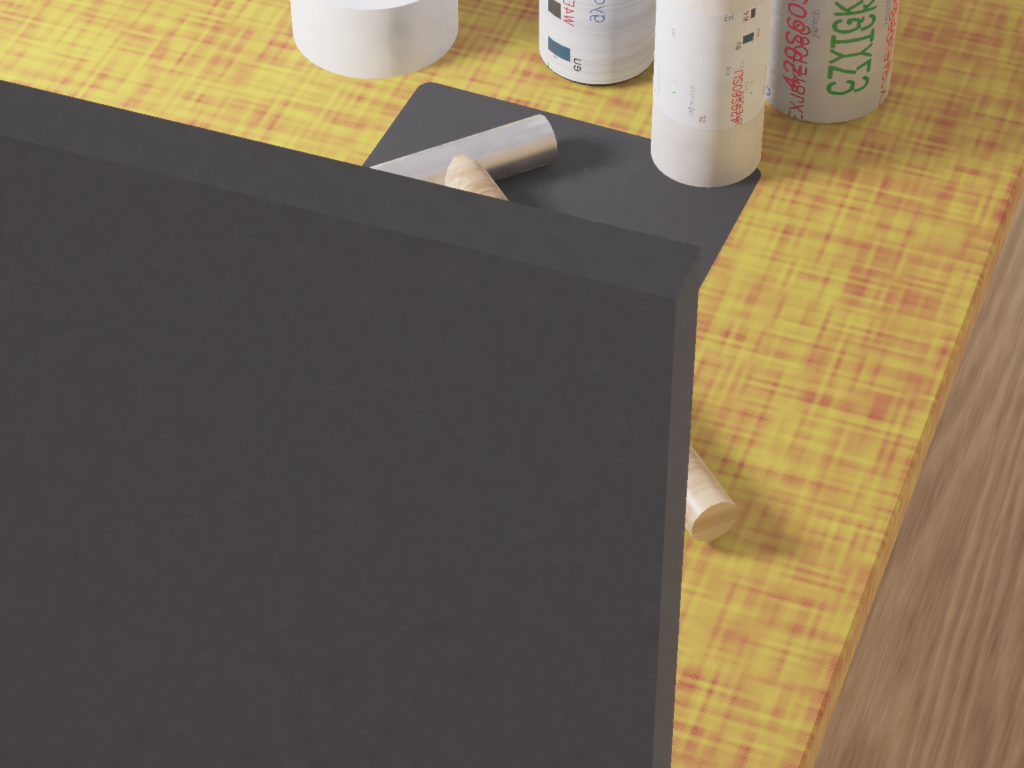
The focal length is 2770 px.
In this picture, how far from the camera is the spot at pixel (750, 703)? Use metres. Answer in a sentence.
The distance between the lens and the spot at pixel (750, 703) is 1.23 m.
The spot at pixel (733, 514) — depth? Use metres. Answer in a sentence.
The camera sees the spot at pixel (733, 514) at a depth of 1.30 m.
Hey, which is nearer the camera, the spot at pixel (875, 633) or the spot at pixel (705, 159)? Answer in a sentence.
In the comparison between the spot at pixel (875, 633) and the spot at pixel (705, 159), the closer to the camera is the spot at pixel (705, 159).
Depth reading at the spot at pixel (871, 10)? Use metres. Answer in a sentence.
The distance from the camera to the spot at pixel (871, 10) is 1.47 m.
Work out how far the spot at pixel (430, 8) is from the camera's viewpoint. Use metres. Answer in a sentence.
In this image, the depth of the spot at pixel (430, 8) is roughly 1.54 m.
How far does the spot at pixel (722, 121) lie from the point of view of this shot? Use metres. Answer in a sentence.
The depth of the spot at pixel (722, 121) is 1.45 m.
Please determine how far apart the spot at pixel (705, 159) and the spot at pixel (430, 8) are. Use metres. Answer in a sentence.
The segment joining the spot at pixel (705, 159) and the spot at pixel (430, 8) has a length of 0.18 m.
